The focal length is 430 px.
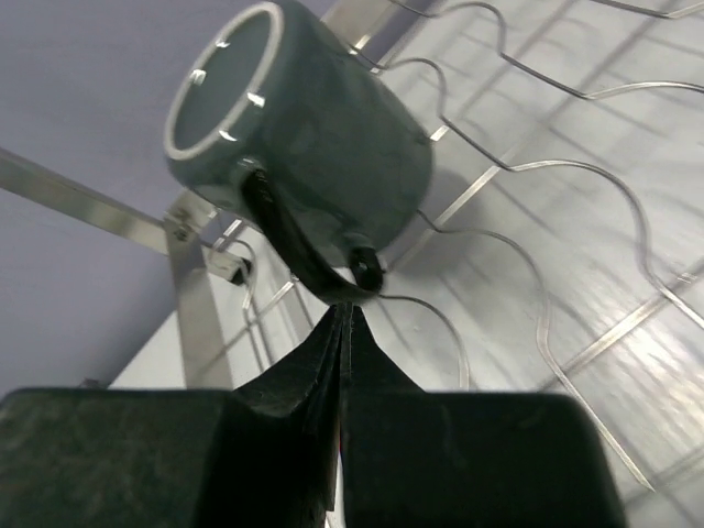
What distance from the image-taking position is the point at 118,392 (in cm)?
3.5

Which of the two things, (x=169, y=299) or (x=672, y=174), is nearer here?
(x=672, y=174)

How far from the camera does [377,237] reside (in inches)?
7.41

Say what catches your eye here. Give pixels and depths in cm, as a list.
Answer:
- dish rack [528, 165]: 22.9 cm
- dark green-grey mug [320, 144]: 15.8 cm

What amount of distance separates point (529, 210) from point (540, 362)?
77 millimetres

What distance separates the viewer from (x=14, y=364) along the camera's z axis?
430 millimetres

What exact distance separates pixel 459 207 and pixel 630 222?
8.8cm

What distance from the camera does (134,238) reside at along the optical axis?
0.970ft

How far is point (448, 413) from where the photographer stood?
3.3 centimetres

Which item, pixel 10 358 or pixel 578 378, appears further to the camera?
pixel 10 358

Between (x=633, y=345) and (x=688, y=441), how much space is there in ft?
0.118

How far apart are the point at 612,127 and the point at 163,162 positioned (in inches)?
12.94

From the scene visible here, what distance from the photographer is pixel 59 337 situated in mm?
430

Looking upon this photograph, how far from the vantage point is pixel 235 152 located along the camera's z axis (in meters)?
0.149

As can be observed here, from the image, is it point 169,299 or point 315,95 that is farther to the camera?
point 169,299

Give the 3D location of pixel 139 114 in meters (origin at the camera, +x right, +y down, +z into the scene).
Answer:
(-0.173, -0.115, 0.335)

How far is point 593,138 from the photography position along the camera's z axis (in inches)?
8.34

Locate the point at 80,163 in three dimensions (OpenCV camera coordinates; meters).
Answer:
(-0.222, -0.078, 0.339)
